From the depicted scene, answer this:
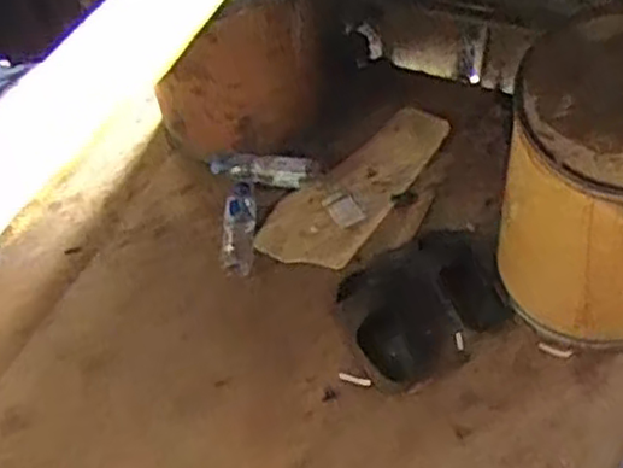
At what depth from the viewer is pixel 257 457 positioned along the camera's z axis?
1.384 meters

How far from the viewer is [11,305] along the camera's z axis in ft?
5.212

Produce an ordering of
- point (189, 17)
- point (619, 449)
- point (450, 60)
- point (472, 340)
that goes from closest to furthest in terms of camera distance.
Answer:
point (189, 17) → point (619, 449) → point (472, 340) → point (450, 60)

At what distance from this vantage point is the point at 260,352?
1499 mm

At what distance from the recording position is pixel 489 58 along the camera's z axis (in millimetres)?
1852

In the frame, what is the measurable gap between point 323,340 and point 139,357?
0.341 m

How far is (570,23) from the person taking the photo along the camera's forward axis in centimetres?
125.9

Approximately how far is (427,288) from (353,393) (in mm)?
229

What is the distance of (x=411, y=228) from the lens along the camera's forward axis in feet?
5.385

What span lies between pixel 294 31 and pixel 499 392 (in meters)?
0.787

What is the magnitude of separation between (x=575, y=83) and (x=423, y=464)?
0.650 metres

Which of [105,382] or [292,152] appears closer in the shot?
[105,382]

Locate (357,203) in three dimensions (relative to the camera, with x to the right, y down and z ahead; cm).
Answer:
(9.4, -6.3, 169.2)

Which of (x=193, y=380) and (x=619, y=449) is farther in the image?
(x=193, y=380)

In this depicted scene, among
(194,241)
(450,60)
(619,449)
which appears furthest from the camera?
(450,60)

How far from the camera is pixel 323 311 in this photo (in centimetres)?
155.9

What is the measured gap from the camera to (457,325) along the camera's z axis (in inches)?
58.43

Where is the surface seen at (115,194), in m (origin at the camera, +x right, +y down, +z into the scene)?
(-0.396, -0.080, 1.714)

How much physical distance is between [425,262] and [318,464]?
1.362ft

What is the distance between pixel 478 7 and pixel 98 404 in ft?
3.455

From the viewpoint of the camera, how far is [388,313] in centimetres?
147.4

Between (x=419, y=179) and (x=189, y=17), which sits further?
(x=419, y=179)

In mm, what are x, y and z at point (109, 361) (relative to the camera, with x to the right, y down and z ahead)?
(-369, 232, 1556)
